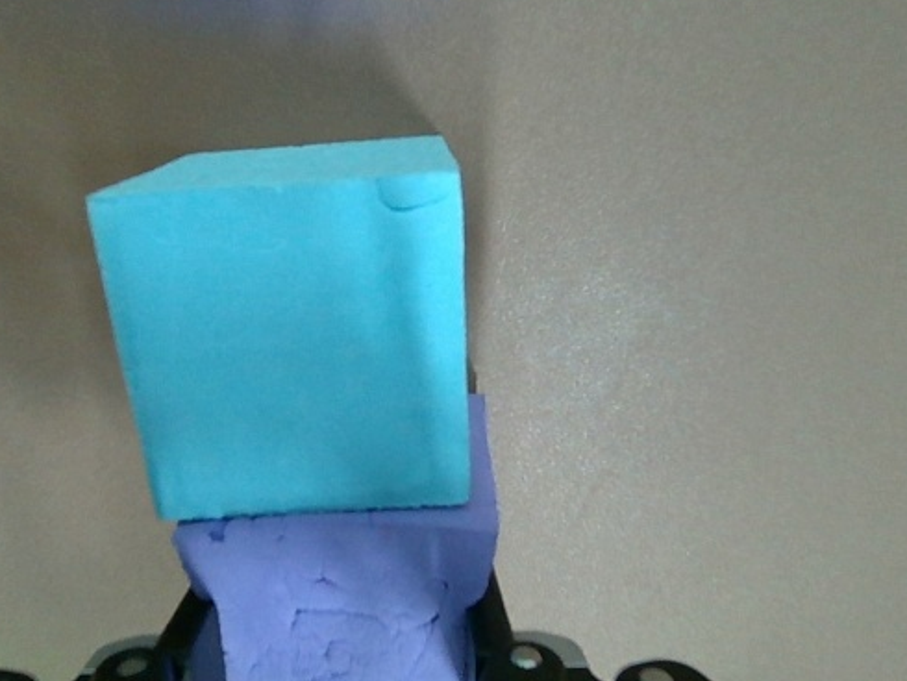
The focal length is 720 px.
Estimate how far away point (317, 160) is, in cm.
14.0
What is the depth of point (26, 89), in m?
0.163
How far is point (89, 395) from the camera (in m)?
0.188
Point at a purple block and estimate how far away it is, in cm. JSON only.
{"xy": [343, 606], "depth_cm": 13.6}
